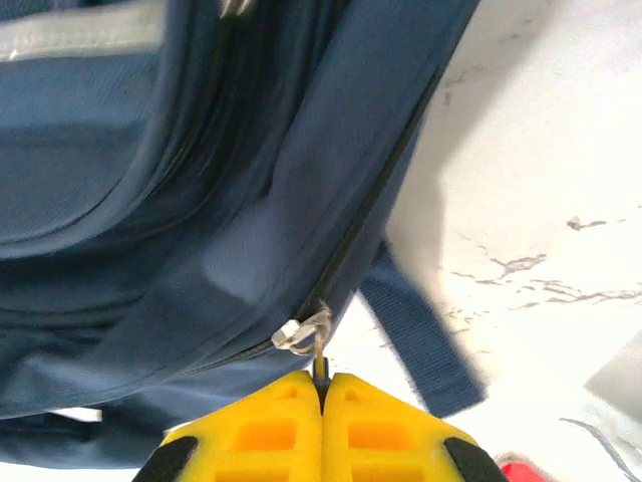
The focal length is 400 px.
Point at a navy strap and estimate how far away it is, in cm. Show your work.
Pixel: (421, 342)
Endpoints: (392, 345), (438, 317)
Size in pixels = sqrt((438 - 392)^2 + (345 - 317)^2) = 54 px
Real size: about 2.2 cm
Depth = focal length * real size / size in pixels = 400 * 2.2 / 54 = 16.3 cm
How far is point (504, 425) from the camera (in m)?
0.150
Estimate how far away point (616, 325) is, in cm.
13.4
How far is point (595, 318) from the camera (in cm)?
13.7
